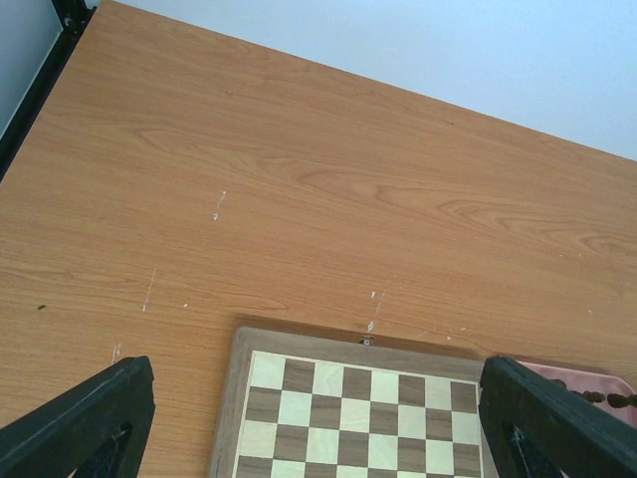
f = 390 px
### Across and up/down, how far is the wooden chessboard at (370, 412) from where the TCP is pointing?
2.1 inches to the right, 9.7 inches down

### How far in front of the end effector tip, along its axis, is the wooden chessboard?
Approximately 8.2 inches

